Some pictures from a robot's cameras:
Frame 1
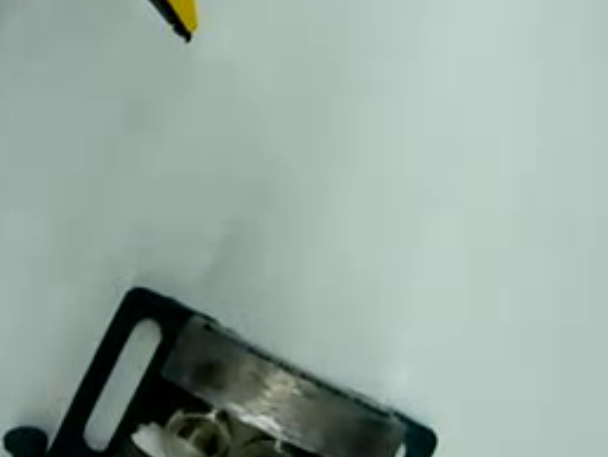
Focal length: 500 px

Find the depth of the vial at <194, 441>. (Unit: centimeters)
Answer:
13.5 cm
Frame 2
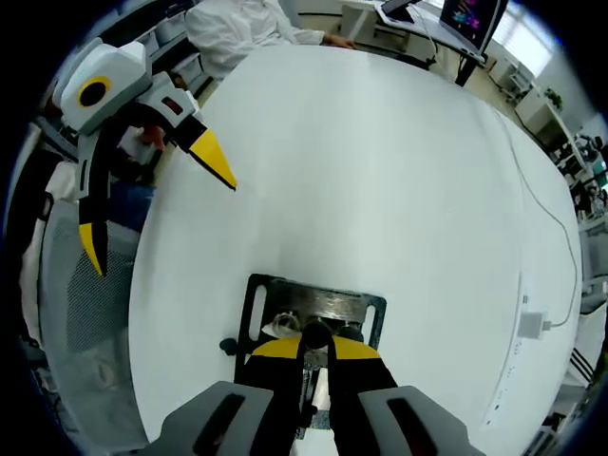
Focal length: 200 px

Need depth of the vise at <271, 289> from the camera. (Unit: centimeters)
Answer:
15.0 cm
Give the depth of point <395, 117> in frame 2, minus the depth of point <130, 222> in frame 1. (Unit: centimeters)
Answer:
5.1 cm
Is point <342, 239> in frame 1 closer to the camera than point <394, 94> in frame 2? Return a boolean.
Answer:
True
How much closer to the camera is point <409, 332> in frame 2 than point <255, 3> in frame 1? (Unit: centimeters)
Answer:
4.0 cm
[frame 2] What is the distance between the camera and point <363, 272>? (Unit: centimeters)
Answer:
19.7 cm
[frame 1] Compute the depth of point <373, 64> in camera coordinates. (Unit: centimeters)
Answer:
22.3 cm
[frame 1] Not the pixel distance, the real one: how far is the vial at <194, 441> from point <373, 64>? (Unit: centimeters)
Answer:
17.7 cm
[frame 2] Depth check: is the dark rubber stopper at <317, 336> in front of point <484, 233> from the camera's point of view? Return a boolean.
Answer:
True
